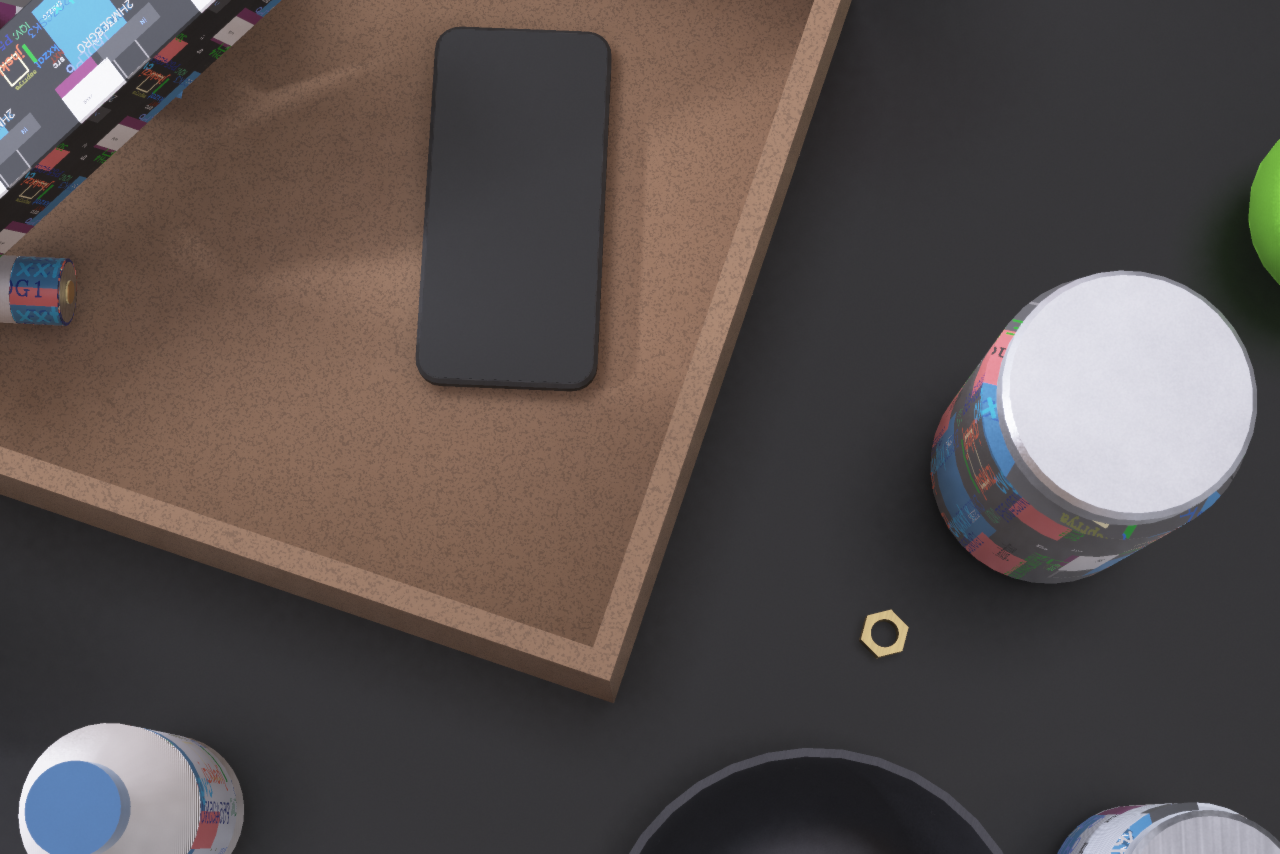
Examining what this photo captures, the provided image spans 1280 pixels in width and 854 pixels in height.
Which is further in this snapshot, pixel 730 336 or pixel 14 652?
pixel 14 652

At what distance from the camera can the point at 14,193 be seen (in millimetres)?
730

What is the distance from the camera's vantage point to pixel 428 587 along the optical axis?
796 millimetres

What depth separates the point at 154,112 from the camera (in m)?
0.750

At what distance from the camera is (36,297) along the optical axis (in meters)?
0.792

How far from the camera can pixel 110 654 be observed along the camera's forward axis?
79.4 cm

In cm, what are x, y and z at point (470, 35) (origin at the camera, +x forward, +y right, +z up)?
(82.9, -6.7, 15.5)

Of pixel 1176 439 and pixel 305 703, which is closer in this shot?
pixel 1176 439

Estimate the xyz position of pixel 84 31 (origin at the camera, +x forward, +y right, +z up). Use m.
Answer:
(0.719, -0.191, 0.136)

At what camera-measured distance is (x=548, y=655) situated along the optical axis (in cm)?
67.4

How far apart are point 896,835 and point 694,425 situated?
0.599 ft

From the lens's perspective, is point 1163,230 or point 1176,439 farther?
point 1163,230

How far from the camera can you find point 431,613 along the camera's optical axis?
26.64 inches

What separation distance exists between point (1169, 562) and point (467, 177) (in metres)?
0.309

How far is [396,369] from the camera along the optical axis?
0.812 metres

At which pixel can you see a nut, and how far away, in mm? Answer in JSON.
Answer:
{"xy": [891, 620], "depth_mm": 788}

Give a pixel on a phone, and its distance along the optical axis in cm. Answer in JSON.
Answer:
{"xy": [514, 209], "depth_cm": 81.6}

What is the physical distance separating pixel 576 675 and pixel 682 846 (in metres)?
0.093

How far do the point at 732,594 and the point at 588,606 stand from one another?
5.5 cm
